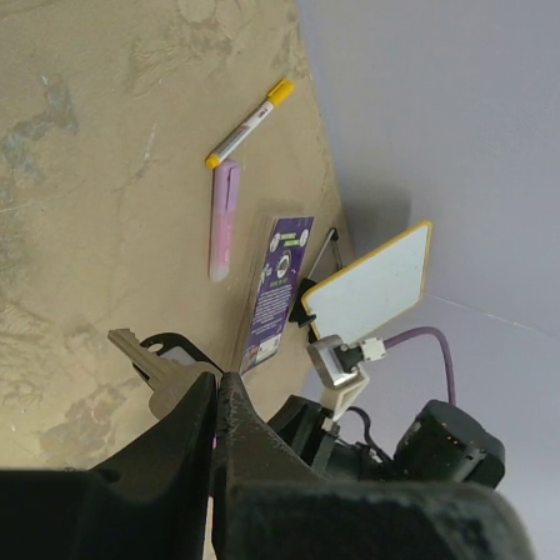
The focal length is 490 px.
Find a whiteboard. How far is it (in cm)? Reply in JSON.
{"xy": [380, 285], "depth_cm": 76.5}
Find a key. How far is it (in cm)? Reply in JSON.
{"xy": [171, 378], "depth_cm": 15.8}
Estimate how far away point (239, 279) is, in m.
0.546
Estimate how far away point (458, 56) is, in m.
0.434
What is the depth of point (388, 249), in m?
0.681
